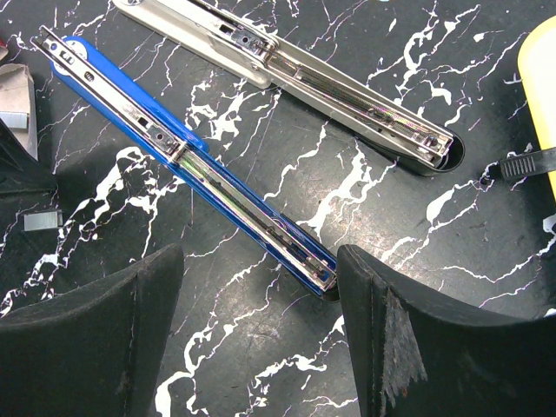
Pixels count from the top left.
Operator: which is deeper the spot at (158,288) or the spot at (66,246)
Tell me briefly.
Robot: Probably the spot at (66,246).
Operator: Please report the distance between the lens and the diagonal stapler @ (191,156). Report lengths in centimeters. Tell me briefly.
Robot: I'd say 23.2cm.
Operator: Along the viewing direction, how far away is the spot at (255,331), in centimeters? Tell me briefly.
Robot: Close to 23.7cm.
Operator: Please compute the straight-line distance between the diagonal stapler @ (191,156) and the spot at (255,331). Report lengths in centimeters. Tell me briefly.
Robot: Roughly 12.8cm in a straight line.
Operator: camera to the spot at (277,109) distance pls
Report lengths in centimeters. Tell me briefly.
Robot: The depth is 24.9cm.
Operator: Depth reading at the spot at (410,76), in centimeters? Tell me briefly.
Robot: 23.9cm or so.
